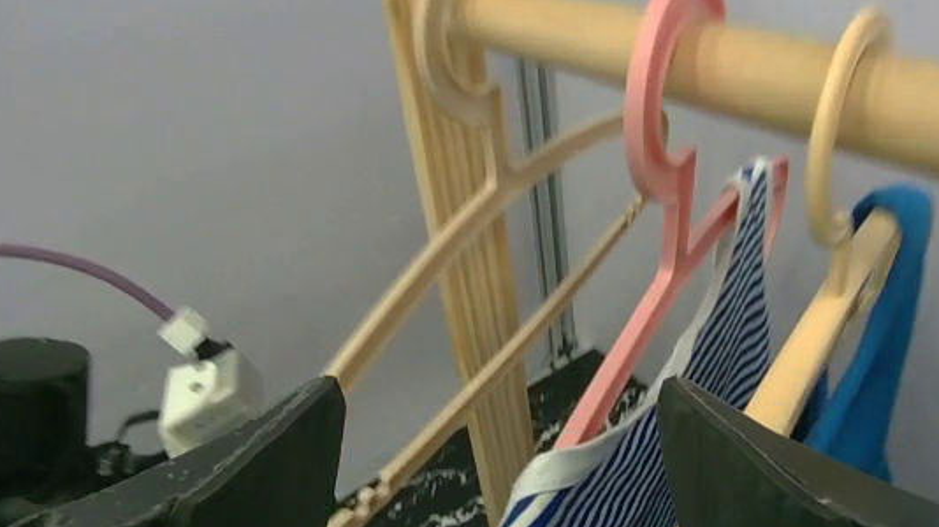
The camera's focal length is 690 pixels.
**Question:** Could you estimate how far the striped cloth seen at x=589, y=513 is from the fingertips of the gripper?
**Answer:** The separation between the fingertips and the striped cloth seen at x=589, y=513 measures 10.4 centimeters.

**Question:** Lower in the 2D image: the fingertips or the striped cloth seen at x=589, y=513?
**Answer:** In the 2D image, the striped cloth seen at x=589, y=513 appears lower than the fingertips.

